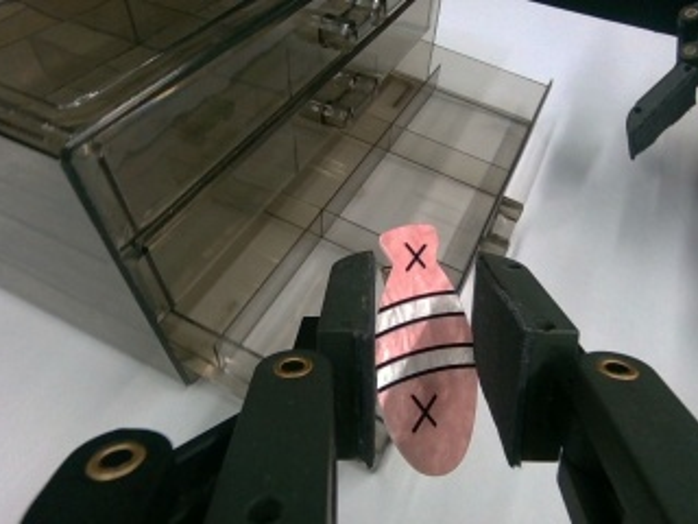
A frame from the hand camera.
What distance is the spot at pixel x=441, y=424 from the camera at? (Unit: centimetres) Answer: about 9.6 cm
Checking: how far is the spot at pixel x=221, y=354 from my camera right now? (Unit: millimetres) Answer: about 159 mm
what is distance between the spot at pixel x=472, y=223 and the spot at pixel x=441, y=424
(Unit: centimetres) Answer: about 14.6 cm
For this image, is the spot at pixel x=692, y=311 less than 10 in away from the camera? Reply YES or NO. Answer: YES
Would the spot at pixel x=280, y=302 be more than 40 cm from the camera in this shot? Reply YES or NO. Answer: NO
